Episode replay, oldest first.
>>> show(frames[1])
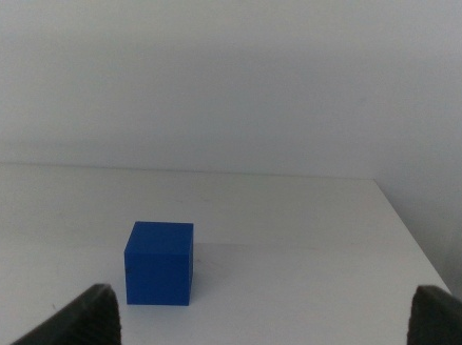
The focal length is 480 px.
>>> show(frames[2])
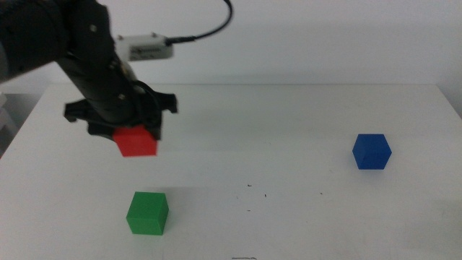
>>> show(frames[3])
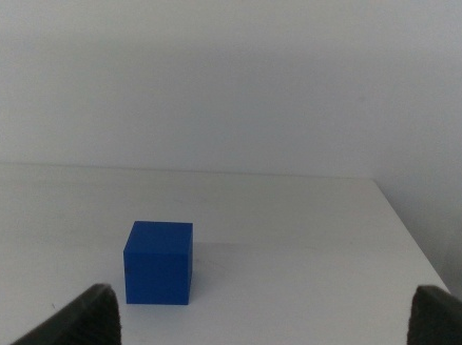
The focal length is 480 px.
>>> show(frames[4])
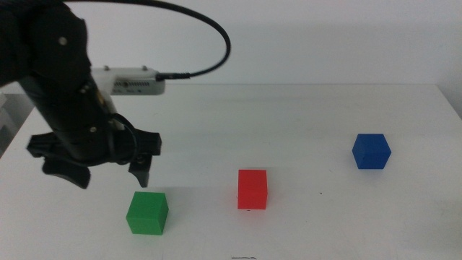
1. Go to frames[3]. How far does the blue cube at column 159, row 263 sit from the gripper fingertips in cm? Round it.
26 cm
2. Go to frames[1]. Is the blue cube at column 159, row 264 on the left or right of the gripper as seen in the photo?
Left
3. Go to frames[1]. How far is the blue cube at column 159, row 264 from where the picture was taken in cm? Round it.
37 cm
